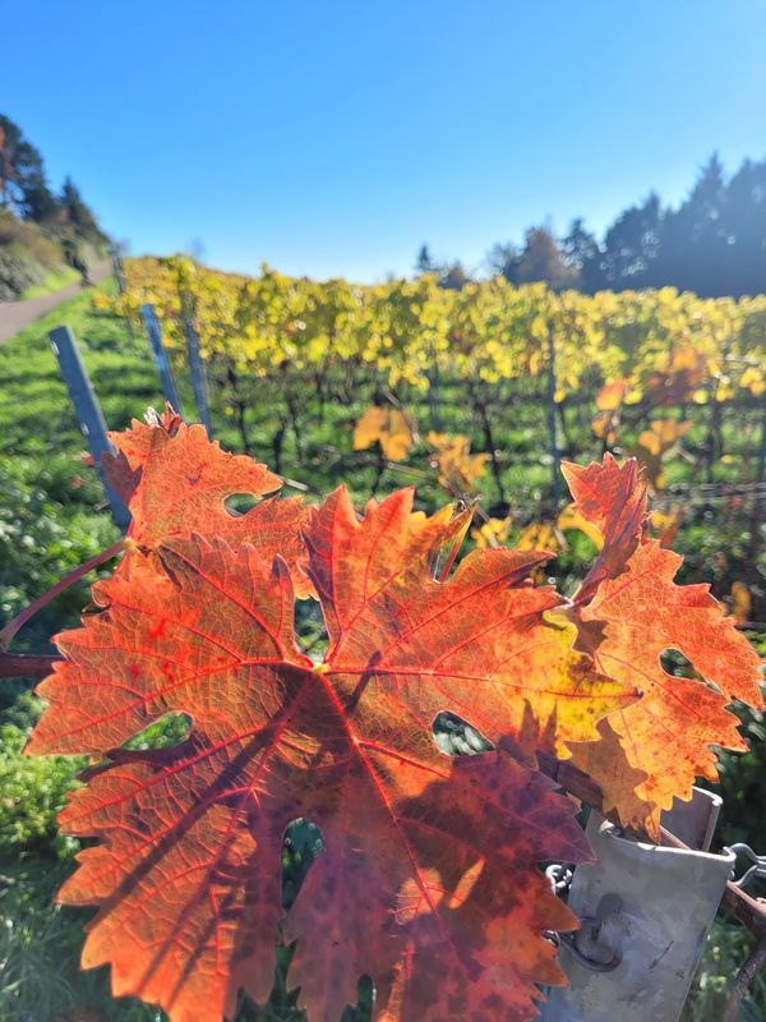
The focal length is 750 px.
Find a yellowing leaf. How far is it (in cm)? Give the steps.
Position in the image: (386, 432)
Edges: (356, 424), (415, 440)
Size in pixels = sqrt((415 - 356)**2 + (440 - 424)**2) = 61 px
Real size ~ 10.0 cm
Distance = focal length * real size / size in pixels = 750 * 10.0 / 61 = 123.0 cm
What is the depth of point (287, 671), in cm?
43.3
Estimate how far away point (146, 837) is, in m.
0.408
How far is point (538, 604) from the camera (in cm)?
40.7
